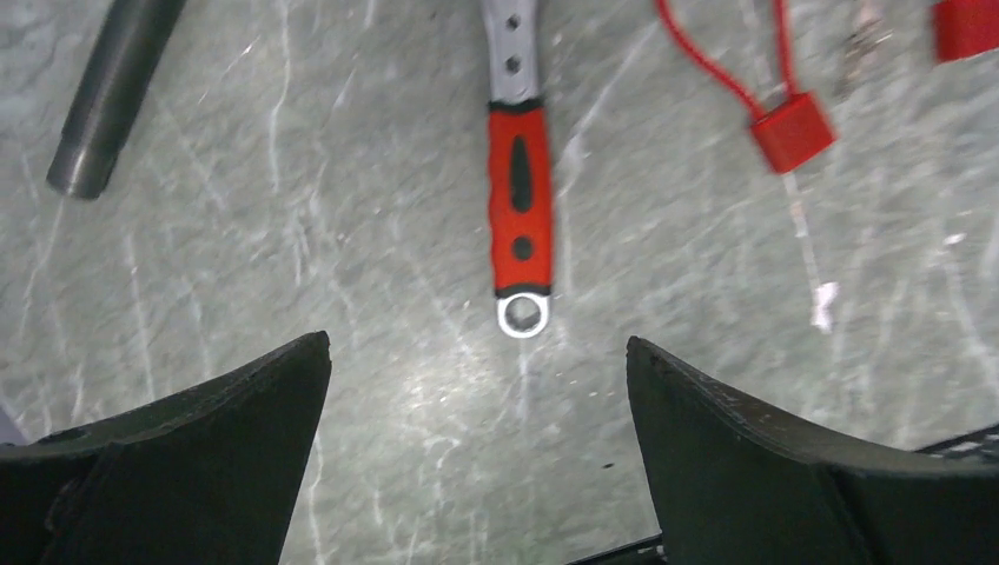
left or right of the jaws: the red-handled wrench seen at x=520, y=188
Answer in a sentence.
Horizontally, the red-handled wrench seen at x=520, y=188 is offset from the gripper to the right.
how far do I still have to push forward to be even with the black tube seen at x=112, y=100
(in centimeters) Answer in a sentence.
For the fingertips to be even with the black tube seen at x=112, y=100, the arm must advance 15.9 cm.
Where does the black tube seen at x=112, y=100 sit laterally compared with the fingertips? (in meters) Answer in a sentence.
The left/right gap between the gripper fingers and the black tube seen at x=112, y=100 measures 0.198 m to the left.
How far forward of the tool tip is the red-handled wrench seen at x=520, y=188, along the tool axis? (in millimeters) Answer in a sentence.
For the fingertips to be even with the red-handled wrench seen at x=520, y=188, the arm must advance 135 mm.
